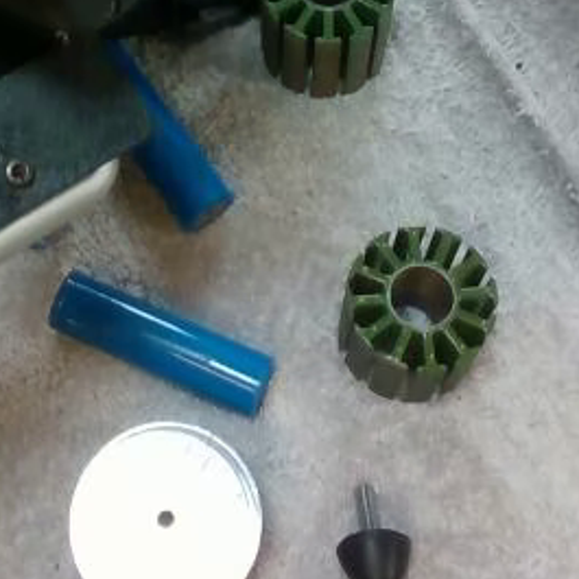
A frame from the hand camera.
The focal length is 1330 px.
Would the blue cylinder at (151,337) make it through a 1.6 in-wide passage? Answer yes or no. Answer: Yes
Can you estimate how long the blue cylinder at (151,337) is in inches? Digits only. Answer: 2.5
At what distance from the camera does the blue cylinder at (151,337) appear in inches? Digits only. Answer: 14.5
